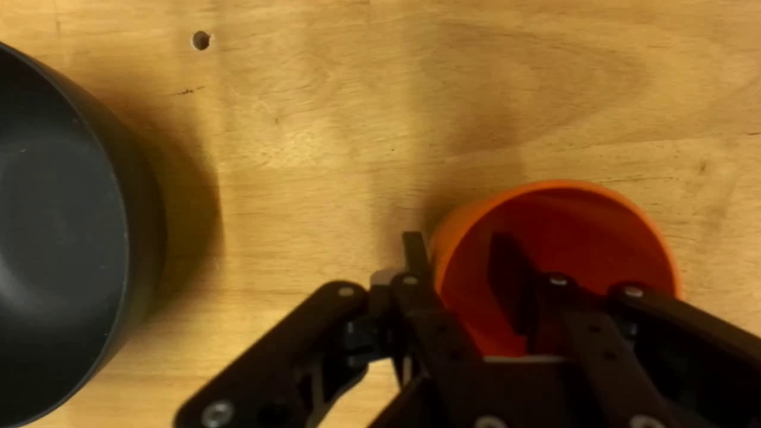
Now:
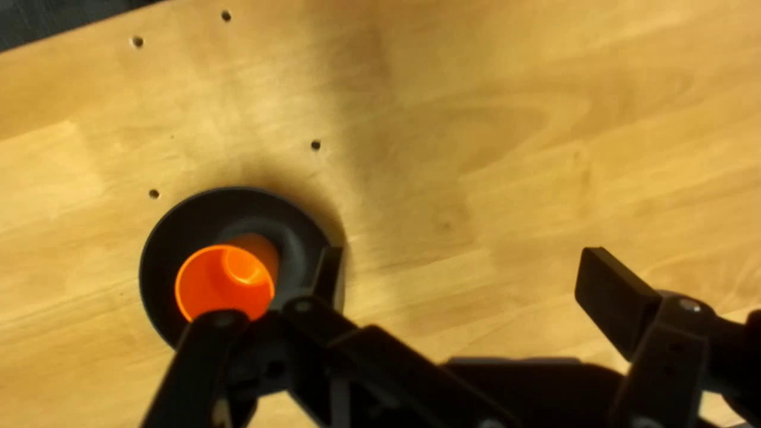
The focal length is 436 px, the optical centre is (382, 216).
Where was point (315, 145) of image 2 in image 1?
[200, 42]
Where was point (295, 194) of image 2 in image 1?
[151, 120]
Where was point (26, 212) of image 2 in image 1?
out of view
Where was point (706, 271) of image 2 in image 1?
out of view
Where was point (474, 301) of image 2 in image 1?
hidden
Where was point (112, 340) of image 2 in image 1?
out of view
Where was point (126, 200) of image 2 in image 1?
out of view
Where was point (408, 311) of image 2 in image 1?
hidden
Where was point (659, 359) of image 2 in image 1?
on the gripper
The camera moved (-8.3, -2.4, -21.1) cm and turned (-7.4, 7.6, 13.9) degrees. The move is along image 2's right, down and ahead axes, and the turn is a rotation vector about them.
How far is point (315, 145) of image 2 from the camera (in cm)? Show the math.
In image 1: (200, 42)
Lens distortion: small
With the camera's turn undone = (200, 42) rotated by (7.4, -7.6, -13.9) degrees = (64, 21)
Shift in x = 64 − 315 = -251 px
Pixels from centre = 64 − 382 = -318 px
Depth = (focal length × move right − pixels from centre × move ahead) ÷ shift = (436 × (-8.3) − (-318) × (-21.1)) ÷ (-251) = (-3618.8 − 6709.8) ÷ (-251) = -10328.6 ÷ (-251) = 41.1 cm
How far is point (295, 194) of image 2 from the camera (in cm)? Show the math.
In image 1: (151, 120)
Lens distortion: small
With the camera's turn undone = (151, 120) rotated by (7.4, -7.6, -13.9) degrees = (36, 122)
Shift in x = 36 − 295 = -259 px
Pixels from centre = 36 − 382 = -346 px
Depth = (focal length × move right − pixels from centre × move ahead) ÷ shift = (436 × (-8.3) − (-346) × (-21.1)) ÷ (-259) = (-3618.8 − 7300.6) ÷ (-259) = -10919.4 ÷ (-259) = 42.2 cm
